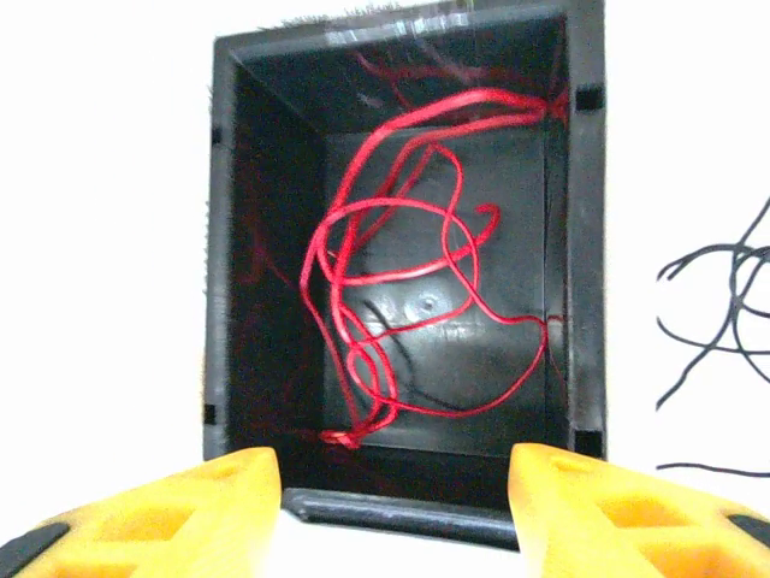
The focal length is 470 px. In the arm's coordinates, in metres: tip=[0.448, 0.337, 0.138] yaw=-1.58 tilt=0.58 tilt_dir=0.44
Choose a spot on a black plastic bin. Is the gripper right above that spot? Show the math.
Black plastic bin: pixel (301, 93)
Going straight down, the gripper lands at: (463, 389)
Gap right in the picture ≈ -0.051 m
Gap up in the picture ≈ 0.115 m
Picture right, in the arm's axes = (cos(yaw), sin(yaw)) = (cos(-1.58), sin(-1.58)) = (-0.009, -1.000)
Picture up, in the arm's axes = (-sin(yaw), cos(yaw)) = (1.000, -0.009)
Move = gap right × picture right + gap up × picture up = -0.051 × (-0.009, -1.000) + 0.115 × (1.000, -0.009) = (0.115, 0.050) m
New position = tip + move = (0.448, 0.337) + (0.115, 0.050) = (0.563, 0.387) m
Distance to move = √(0.115² + 0.050²) = 0.125 m
Lined up (within 0.02 m)? 0.125 ≥ 0.02, so no
